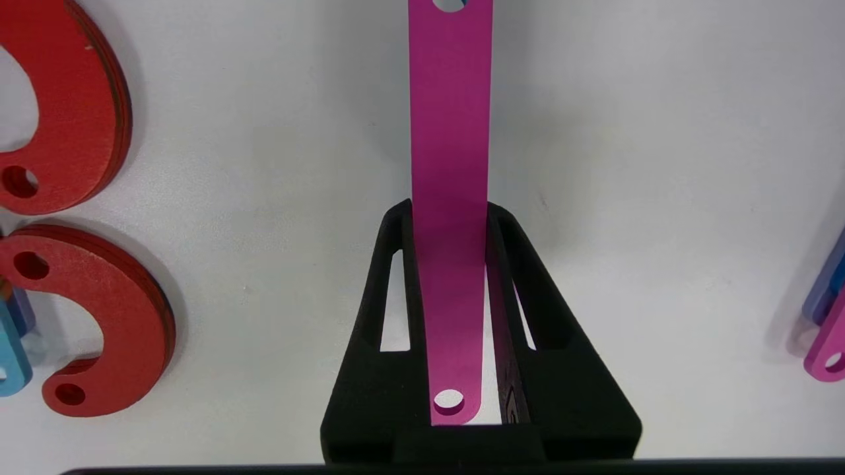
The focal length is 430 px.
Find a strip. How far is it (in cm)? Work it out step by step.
Pixel: (449, 131)
Opposite edges: (413, 211), (486, 211)
Size in the image = 486 - 413 = 73 px
Real size ≈ 1.9 cm
Depth = focal length × real size / size in the image = 430 × 1.9 / 73 = 11.2 cm
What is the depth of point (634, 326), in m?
0.162
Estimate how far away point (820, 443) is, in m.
0.190
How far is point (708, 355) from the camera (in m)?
0.169
